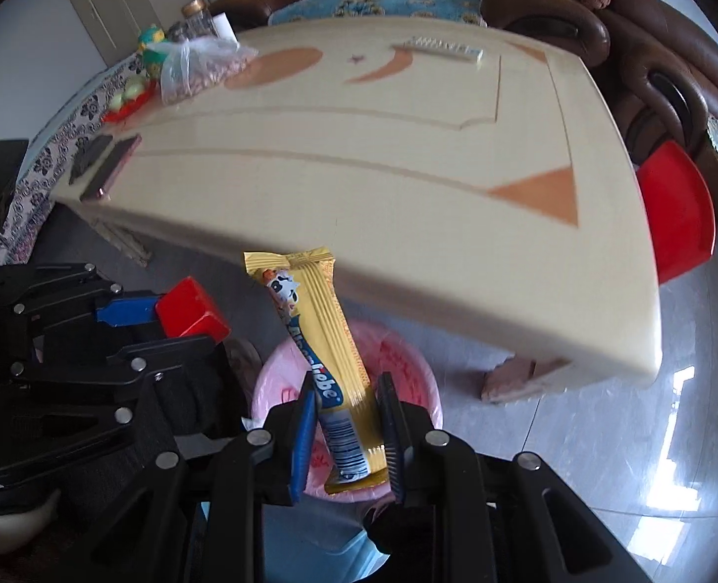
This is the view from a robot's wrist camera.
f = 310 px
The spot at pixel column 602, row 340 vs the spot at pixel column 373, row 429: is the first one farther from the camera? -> yes
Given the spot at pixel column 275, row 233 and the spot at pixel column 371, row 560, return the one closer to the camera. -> spot at pixel column 275, row 233
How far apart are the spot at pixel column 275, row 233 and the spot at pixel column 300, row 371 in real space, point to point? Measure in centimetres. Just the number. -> 27.9
